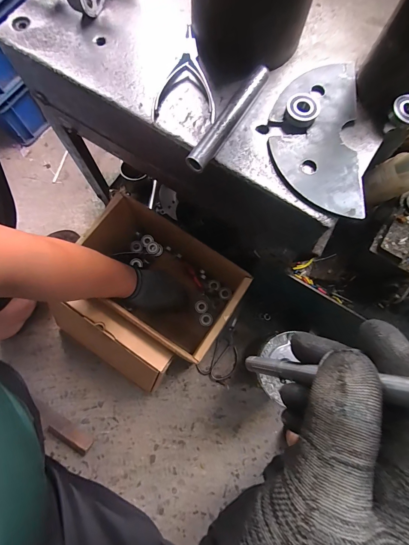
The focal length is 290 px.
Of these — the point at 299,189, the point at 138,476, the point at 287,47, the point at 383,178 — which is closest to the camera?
the point at 299,189

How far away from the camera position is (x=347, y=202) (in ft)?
0.983

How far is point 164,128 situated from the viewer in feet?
1.072

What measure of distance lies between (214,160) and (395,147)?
0.246 metres

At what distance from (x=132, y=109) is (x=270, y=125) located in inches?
6.21

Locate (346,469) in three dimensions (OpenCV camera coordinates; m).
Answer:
(0.050, 0.070, 0.103)

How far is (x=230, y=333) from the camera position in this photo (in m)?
0.700

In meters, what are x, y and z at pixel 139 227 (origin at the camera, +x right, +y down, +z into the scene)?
(-0.155, -0.108, 0.695)

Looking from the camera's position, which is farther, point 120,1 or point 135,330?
point 135,330

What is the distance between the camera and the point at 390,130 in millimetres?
333

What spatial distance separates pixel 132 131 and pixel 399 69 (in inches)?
11.69

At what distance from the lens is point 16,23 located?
1.171 ft

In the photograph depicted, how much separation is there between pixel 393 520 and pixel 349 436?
0.029 meters

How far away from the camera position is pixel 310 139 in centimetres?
31.9

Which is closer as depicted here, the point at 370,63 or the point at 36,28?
the point at 370,63

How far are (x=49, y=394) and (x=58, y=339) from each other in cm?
12.4

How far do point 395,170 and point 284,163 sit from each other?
17.2 centimetres

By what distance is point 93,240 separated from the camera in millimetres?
561

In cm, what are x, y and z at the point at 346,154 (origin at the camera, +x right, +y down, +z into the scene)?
(15.4, -12.8, 31.6)

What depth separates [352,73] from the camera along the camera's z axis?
1.127ft

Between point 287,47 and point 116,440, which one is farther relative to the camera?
point 116,440

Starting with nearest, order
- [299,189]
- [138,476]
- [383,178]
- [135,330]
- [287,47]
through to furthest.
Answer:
[299,189] → [287,47] → [383,178] → [135,330] → [138,476]

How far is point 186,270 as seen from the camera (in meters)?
0.707
